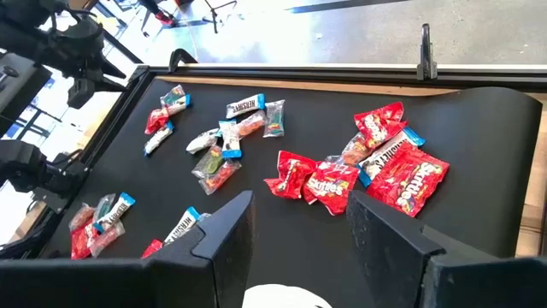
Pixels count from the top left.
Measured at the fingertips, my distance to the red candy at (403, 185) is 259 mm.
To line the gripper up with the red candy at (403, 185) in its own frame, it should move 138 mm to the right and 94 mm down.
